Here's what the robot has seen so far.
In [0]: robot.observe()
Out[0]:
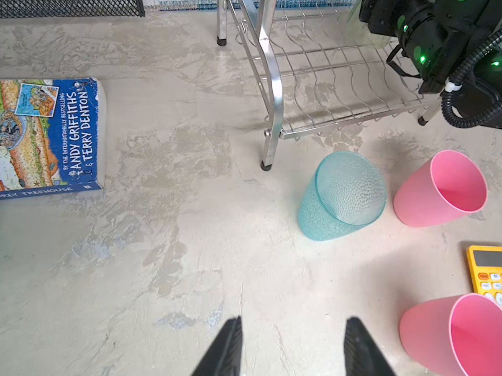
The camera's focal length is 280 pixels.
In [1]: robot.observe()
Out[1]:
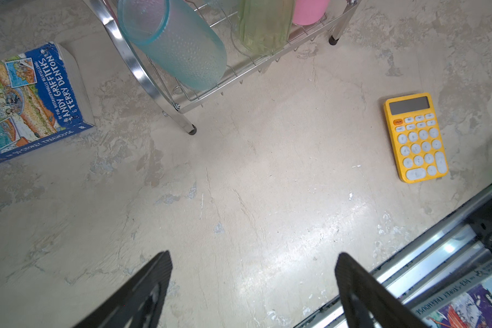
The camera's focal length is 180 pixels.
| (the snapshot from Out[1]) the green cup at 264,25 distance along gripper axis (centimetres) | 22.3 |
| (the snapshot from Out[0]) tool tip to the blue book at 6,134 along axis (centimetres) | 24.2 |
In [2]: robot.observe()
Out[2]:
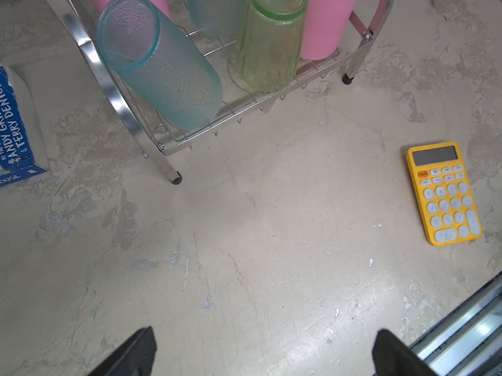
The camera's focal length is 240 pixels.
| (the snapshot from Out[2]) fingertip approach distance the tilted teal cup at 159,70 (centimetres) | 16.8 |
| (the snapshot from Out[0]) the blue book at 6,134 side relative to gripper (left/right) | left |
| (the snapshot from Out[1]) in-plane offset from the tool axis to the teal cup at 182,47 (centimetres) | left by 7.1 / up by 9.9 |
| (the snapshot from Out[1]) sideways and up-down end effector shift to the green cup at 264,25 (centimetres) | right by 2.0 / up by 12.6 |
